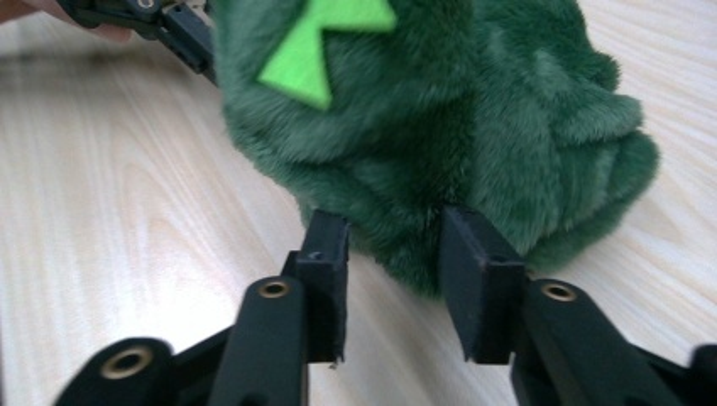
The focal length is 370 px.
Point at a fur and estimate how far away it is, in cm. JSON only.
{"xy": [440, 127], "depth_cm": 10.5}
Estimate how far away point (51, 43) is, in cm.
27.3
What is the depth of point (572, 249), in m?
0.121
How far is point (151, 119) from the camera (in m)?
0.212
